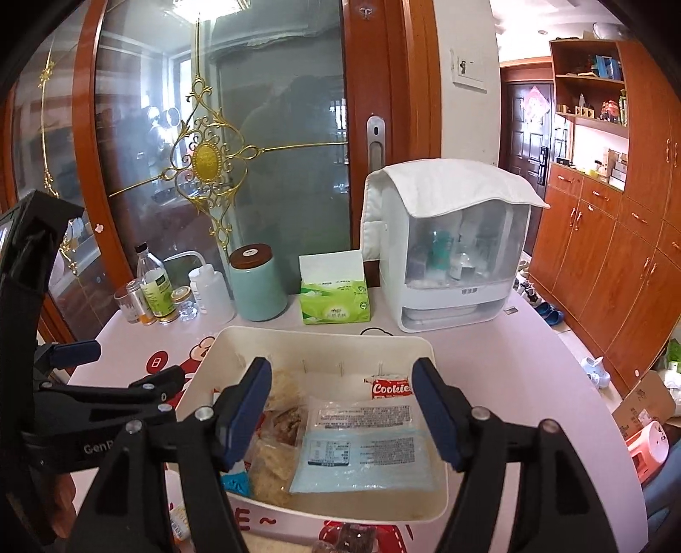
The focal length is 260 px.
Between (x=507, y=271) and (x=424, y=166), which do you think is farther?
(x=507, y=271)

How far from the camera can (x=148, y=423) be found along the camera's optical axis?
81mm

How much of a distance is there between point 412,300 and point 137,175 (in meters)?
0.62

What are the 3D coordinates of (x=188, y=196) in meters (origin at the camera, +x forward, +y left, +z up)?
(0.453, 0.321, 0.203)

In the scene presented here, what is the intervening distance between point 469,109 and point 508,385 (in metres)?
0.52

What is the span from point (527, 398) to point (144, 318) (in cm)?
79.8

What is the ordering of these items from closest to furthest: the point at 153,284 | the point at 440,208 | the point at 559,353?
the point at 440,208 → the point at 559,353 → the point at 153,284

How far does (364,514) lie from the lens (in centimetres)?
21.2

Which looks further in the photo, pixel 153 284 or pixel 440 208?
pixel 153 284

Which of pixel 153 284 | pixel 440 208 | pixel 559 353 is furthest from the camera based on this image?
pixel 153 284

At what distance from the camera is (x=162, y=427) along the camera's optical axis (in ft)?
0.22

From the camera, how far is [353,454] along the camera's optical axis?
22.1cm

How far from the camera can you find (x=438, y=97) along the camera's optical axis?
1.198 ft

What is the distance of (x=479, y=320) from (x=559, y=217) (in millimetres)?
1644

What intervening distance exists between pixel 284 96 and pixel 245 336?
0.44 m

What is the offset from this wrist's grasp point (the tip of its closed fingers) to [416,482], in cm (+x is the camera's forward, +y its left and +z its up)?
(5.5, -6.7, -13.6)

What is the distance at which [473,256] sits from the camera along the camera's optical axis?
38.6cm

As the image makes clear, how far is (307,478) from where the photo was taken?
0.685 feet

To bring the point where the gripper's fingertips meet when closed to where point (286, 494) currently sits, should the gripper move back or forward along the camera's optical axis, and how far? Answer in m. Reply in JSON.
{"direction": "forward", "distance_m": 0.082}

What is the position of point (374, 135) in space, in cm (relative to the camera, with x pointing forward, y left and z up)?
(42.7, -6.2, 29.8)

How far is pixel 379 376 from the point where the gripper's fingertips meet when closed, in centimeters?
25.0

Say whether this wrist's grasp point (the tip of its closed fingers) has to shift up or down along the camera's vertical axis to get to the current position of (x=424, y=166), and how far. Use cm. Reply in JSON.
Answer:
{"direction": "up", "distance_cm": 21.4}

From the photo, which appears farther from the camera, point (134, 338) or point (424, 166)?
point (134, 338)

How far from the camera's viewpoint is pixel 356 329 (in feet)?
1.56

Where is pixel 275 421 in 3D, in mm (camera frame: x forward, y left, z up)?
(301, 86, -166)

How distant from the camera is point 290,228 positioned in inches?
21.07

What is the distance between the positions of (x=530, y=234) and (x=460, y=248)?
256.0 cm
